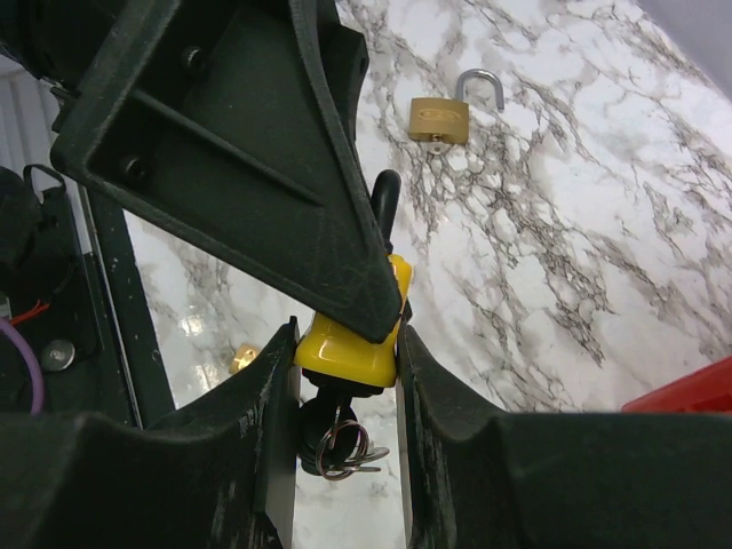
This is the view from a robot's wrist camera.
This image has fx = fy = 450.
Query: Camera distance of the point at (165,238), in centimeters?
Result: 46.6 cm
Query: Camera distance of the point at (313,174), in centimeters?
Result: 11.5 cm
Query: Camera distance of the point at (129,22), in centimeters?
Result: 10.0 cm
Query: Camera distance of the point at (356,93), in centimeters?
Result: 18.6 cm
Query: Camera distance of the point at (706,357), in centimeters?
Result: 42.1 cm
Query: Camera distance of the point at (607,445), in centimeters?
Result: 3.2 cm
